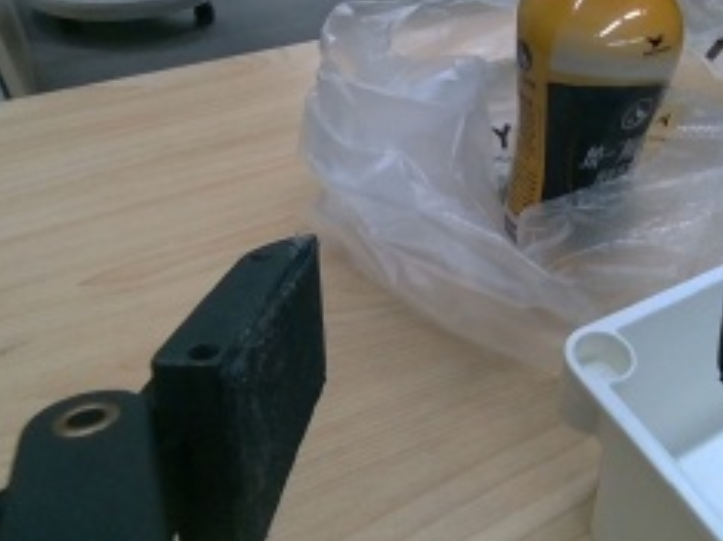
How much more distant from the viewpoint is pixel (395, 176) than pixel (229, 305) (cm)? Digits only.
14.0
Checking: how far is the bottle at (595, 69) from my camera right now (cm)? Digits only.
20.6
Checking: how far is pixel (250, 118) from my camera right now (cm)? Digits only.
40.8
